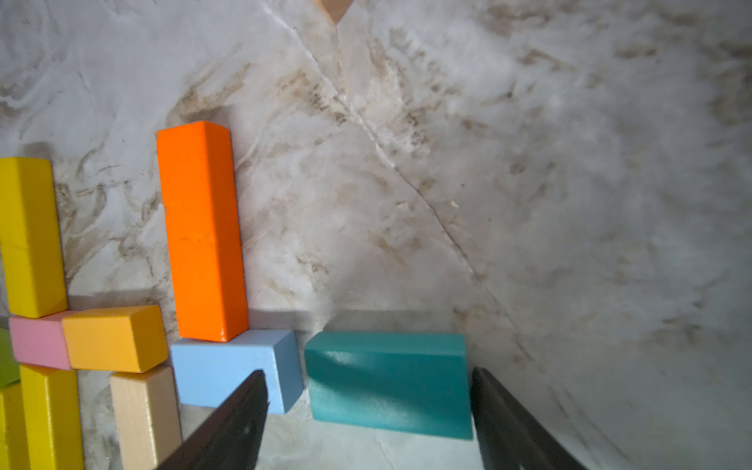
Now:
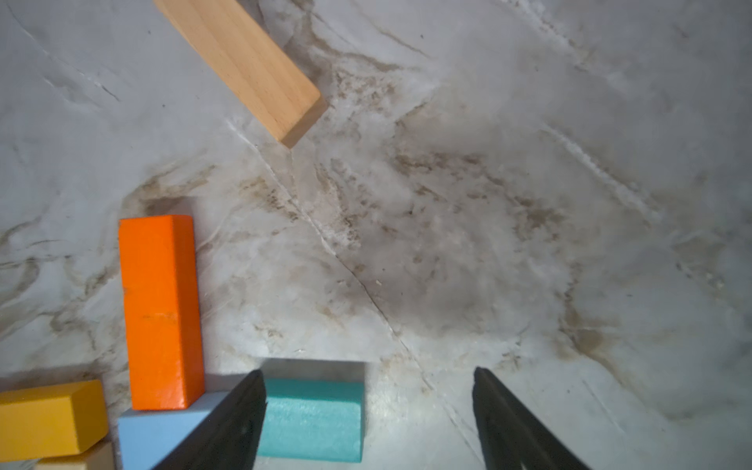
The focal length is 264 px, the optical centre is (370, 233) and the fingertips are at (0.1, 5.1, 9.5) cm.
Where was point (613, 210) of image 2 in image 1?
out of view
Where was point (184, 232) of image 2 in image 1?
[217, 142]
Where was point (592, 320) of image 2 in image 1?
out of view
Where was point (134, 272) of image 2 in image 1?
[172, 189]
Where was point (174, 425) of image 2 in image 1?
[219, 358]
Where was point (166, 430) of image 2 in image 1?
[211, 361]
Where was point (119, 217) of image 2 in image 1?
[158, 130]
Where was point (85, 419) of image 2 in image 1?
[144, 341]
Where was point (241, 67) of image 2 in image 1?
out of view
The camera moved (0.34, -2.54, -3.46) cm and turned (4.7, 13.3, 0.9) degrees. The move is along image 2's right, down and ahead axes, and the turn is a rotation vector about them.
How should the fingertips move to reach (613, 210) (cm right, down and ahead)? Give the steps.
Same point in image 1: out of view, so can't triangulate
Depth by eye ≈ 12.5 cm
Right of the camera = (x - centre x) * depth / focal length = (613 - 370) * 12.5 / 264 = 11.5 cm
Down from the camera = (y - centre y) * depth / focal length = (210 - 233) * 12.5 / 264 = -1.1 cm
From the fingertips = (right, down, depth) - fingertips = (11.5, -1.1, 12.5) - (0.1, 5.1, 9.5) = (11.4, -6.2, 3.0) cm
Would closing now pinch that exact spot? no
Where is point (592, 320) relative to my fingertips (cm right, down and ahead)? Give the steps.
Same point in image 1: out of view, so can't triangulate
Depth by eye ≈ 12.7 cm
Right of the camera ≈ 10.7 cm
Down from the camera ≈ 3.9 cm
From the fingertips = (right, down, depth) - fingertips = (10.7, 3.9, 12.7) - (0.1, 5.1, 9.5) = (10.6, -1.2, 3.2) cm
Would closing now pinch that exact spot? no
